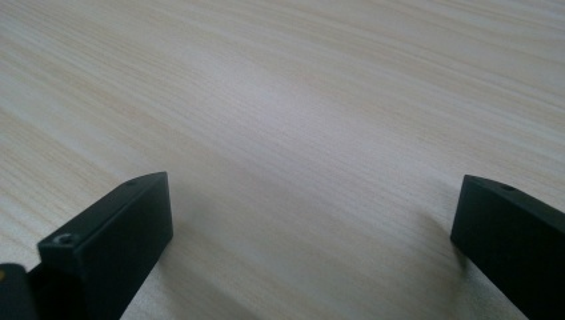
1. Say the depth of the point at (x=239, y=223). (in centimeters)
It's 10.4 cm away.
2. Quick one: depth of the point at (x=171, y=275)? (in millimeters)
Depth: 97 mm.
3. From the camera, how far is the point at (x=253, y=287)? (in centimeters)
9.5 cm from the camera.
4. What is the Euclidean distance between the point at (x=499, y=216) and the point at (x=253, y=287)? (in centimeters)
It comes to 7.2 cm.
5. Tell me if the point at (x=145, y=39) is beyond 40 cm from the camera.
no
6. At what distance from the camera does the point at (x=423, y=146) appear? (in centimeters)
That's 11.6 cm.
